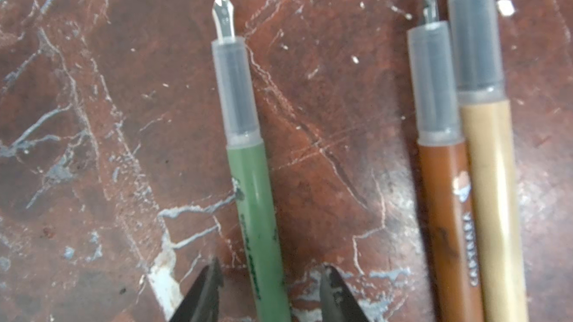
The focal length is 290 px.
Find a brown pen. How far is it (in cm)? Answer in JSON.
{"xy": [443, 159], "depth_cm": 8.1}
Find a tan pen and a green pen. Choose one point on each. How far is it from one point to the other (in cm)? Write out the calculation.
Tan pen: at (472, 7), depth ≈ 7.8 cm
Green pen: at (245, 143), depth ≈ 8.7 cm
Offset across the image ≈ 7.1 cm
Depth offset = 8.7 - 7.8 = 0.9 cm
Straight-line distance = √(offset across the image² + depth offset²) = √(7.1² + 0.9²) = 7.2 cm
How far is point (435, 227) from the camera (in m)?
0.09
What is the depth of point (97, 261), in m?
0.11
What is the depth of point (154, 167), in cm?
10.3
